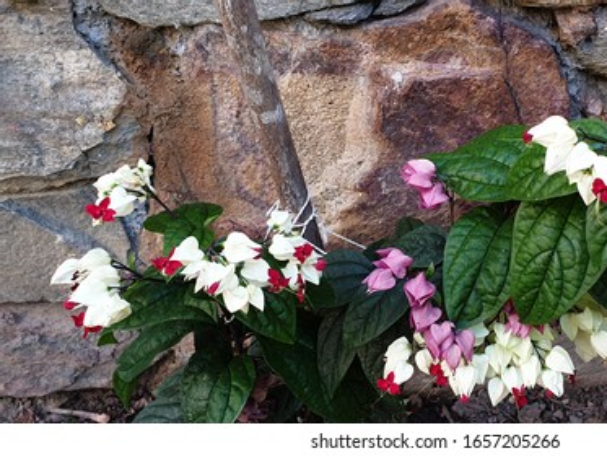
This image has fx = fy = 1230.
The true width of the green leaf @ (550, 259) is 0.075 metres.
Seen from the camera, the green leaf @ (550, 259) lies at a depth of 1.022 metres.
